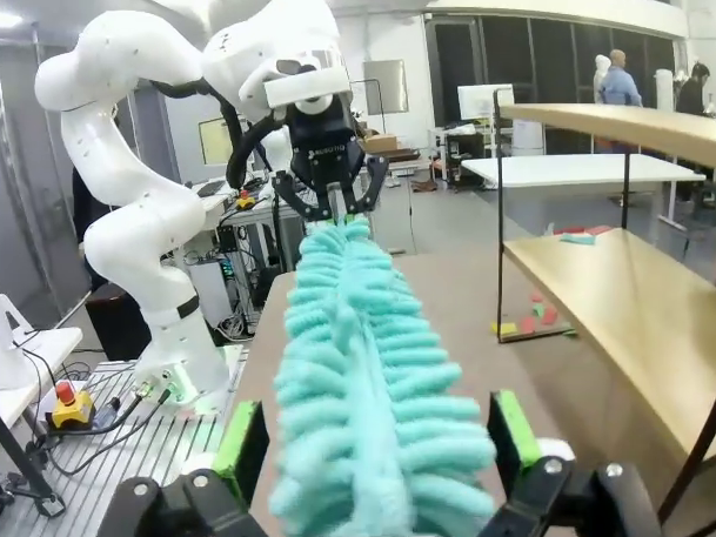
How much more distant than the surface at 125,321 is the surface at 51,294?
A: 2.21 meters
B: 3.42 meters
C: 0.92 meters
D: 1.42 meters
C
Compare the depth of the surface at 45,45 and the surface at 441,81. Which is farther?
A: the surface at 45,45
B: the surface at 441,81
B
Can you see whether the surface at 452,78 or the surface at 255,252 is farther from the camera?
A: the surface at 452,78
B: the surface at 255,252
A
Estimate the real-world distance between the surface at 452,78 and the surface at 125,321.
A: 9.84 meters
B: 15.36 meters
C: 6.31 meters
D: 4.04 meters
C
